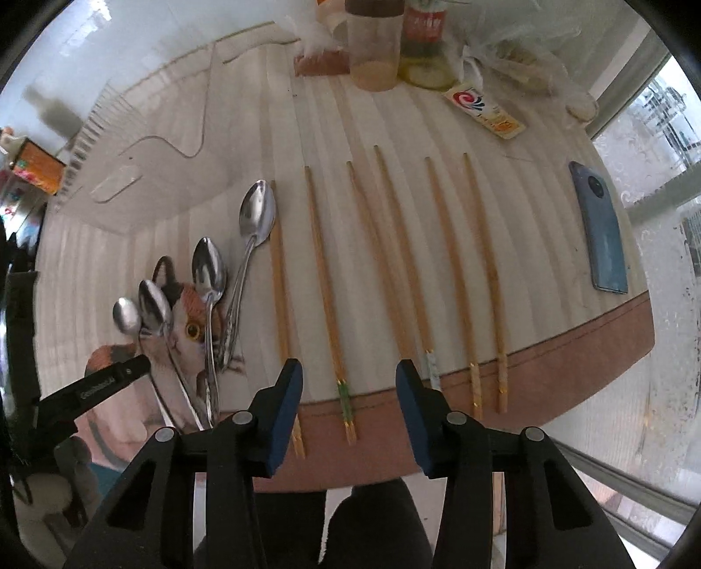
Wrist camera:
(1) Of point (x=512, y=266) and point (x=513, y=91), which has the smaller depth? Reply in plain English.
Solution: Point (x=512, y=266) is closest.
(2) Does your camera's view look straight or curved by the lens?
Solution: Curved, like a wide-angle lens
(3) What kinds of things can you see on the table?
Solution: Spoons, chopsticks, a phone, a clear plastic container, a jar, a bottle, a small packet and plastic bags
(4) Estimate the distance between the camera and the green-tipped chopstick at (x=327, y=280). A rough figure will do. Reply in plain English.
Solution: Maybe 21 centimetres.
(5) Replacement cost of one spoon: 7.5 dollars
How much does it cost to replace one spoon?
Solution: Replacing one spoon costs 7.5 dollars.
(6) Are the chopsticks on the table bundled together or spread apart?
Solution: Spread apart
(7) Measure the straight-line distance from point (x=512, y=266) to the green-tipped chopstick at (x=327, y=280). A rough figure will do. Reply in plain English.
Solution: I'd say 16 centimetres.
